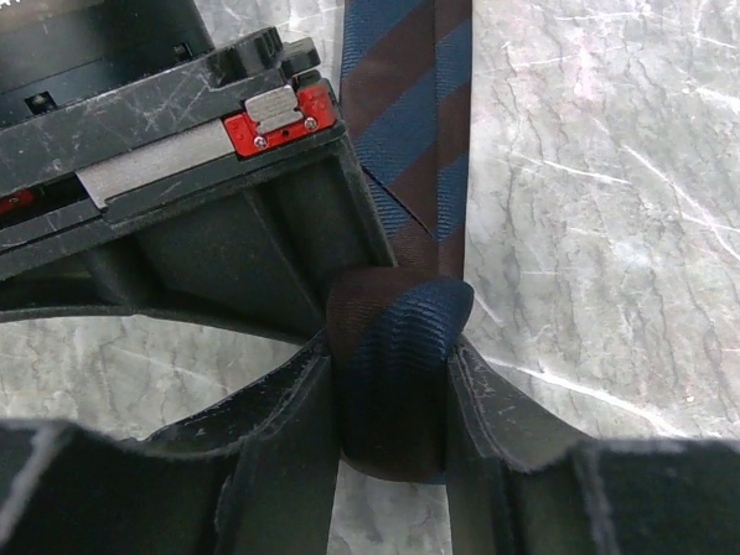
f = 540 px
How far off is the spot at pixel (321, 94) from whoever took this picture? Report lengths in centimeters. 10.2 cm.
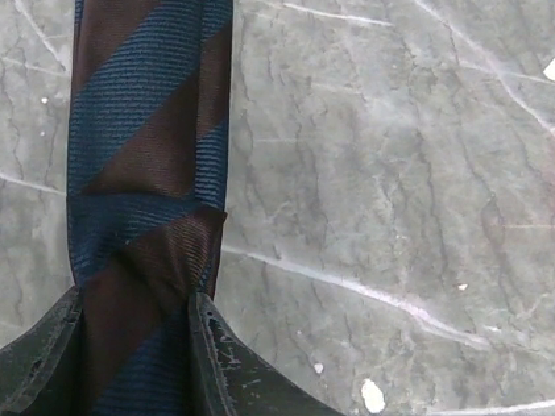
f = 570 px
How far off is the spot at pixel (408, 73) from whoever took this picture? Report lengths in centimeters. 17.5 cm.
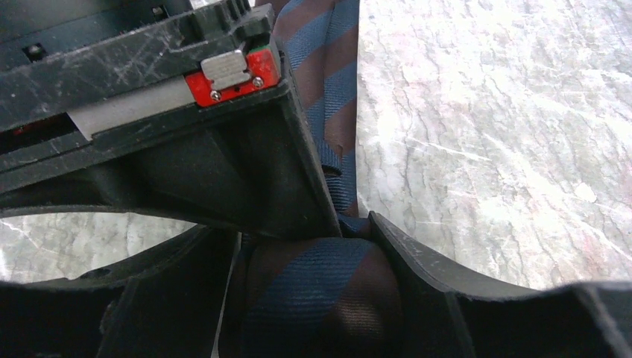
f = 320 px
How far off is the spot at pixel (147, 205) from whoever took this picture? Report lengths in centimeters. 10.1 cm.
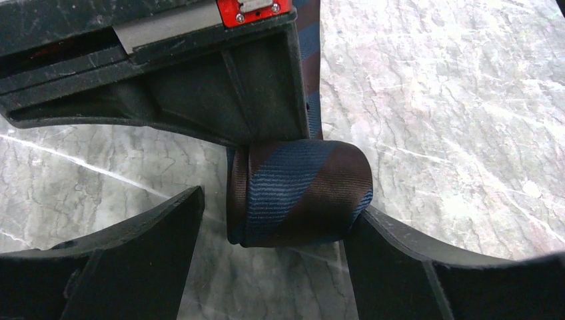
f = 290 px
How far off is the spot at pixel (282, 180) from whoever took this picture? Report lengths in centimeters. 10.9 cm.
